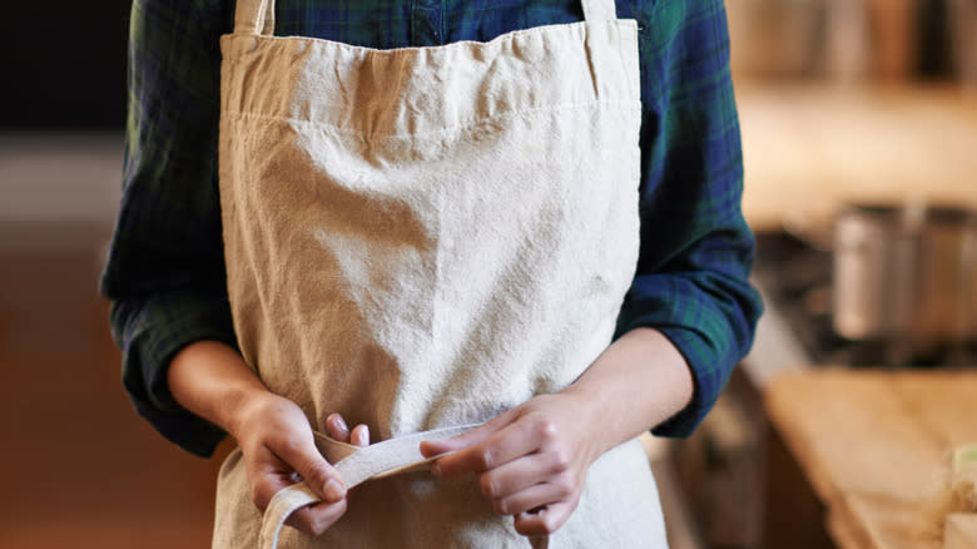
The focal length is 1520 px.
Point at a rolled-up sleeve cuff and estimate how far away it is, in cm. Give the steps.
Location: (157, 352)
Opposite edges: (162, 295), (180, 446)
Apparent size = √((180 − 162)² + (446 − 295)²) = 152 px
Actual size ≈ 12.1 cm
Distance = focal length × actual size / apparent size = 1520 × 12.1 / 152 = 121.0 cm
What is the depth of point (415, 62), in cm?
106.1
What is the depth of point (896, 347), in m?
1.922
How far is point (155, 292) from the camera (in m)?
1.219
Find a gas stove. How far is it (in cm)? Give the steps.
Location: (813, 317)
Opposite edges: (755, 272), (971, 365)
Apparent size = √((971 − 755)² + (365 − 272)²) = 235 px
Actual size ≈ 32.3 cm
Distance = focal length × actual size / apparent size = 1520 × 32.3 / 235 = 208.9 cm
